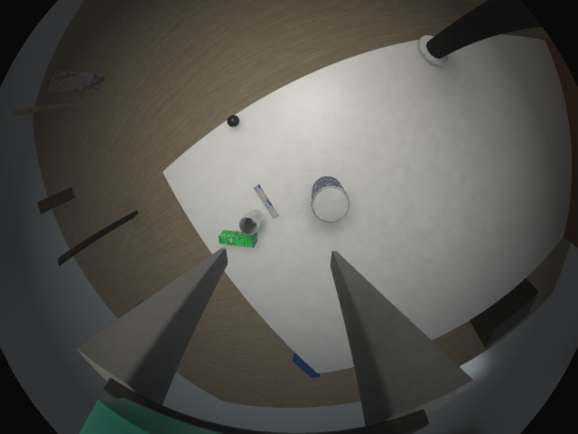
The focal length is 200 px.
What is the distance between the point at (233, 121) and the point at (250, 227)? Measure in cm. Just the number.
26.0

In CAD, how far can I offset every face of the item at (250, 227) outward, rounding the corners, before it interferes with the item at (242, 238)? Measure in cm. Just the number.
2.8

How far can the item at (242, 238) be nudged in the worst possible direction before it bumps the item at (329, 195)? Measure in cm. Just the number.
18.0

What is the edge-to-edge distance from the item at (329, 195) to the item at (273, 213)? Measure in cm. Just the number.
10.0

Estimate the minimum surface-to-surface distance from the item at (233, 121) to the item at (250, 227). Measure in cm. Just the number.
21.0

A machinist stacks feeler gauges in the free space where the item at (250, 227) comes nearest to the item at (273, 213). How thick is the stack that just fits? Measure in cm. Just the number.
1.8

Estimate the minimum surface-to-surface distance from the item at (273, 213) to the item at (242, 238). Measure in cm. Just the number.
6.5

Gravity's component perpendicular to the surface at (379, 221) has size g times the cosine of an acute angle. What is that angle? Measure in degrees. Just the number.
0

